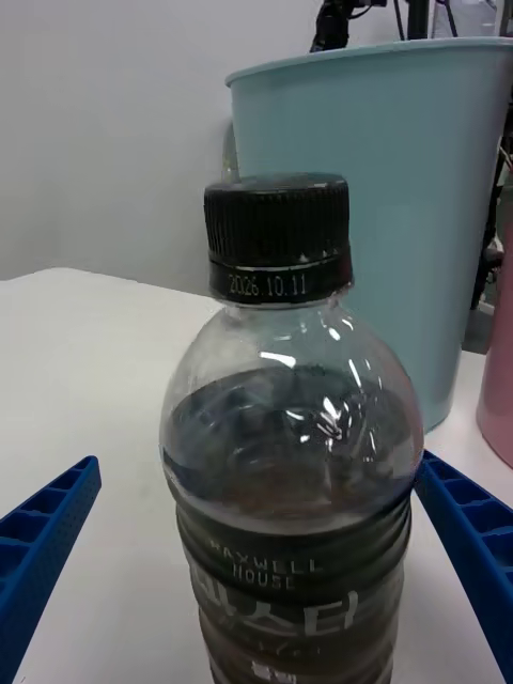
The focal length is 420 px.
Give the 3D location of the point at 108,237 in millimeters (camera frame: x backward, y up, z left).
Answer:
(-1406, 361, 483)

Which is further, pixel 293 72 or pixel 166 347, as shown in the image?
pixel 166 347

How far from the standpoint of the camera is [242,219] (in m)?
0.08

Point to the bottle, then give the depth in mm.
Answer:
[290, 469], 84 mm

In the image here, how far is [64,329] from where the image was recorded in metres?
0.49

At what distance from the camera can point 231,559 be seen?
95 millimetres

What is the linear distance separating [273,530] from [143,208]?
5.077ft

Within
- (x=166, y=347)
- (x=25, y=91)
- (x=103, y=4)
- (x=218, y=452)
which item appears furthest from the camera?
(x=103, y=4)

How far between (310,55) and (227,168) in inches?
67.32

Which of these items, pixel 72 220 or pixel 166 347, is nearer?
pixel 166 347

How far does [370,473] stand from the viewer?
8.8cm

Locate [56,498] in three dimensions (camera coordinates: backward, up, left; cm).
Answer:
(-12.8, -4.7, 6.1)

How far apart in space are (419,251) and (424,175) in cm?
3.7

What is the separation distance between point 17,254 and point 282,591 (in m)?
1.32

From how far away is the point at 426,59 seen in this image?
17.5 centimetres

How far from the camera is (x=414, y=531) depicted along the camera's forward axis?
218 millimetres

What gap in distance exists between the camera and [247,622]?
0.10 meters

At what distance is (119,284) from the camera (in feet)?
2.08
